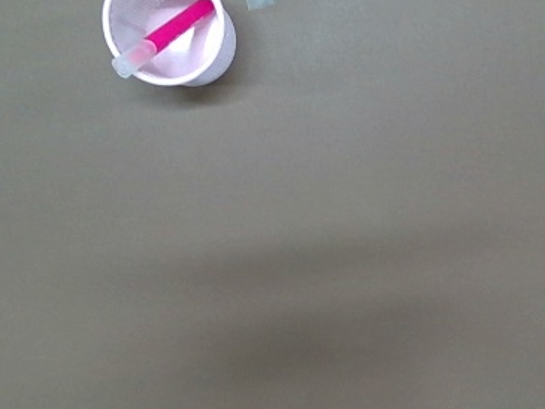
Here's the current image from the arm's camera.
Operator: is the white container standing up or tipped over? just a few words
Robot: standing upright
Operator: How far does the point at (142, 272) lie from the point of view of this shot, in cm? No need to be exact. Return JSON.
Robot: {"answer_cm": 58}
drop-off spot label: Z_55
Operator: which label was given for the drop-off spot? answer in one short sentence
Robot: the drop-off spot is labelled Z_55.
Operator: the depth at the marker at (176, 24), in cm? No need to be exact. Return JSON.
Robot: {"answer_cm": 49}
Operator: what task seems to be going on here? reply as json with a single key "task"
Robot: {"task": "putting a pink marker in a cup"}
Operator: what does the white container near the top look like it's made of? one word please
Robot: plastic
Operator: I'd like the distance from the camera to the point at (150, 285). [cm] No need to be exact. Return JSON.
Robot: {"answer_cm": 58}
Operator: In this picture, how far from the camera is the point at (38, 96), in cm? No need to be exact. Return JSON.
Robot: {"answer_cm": 56}
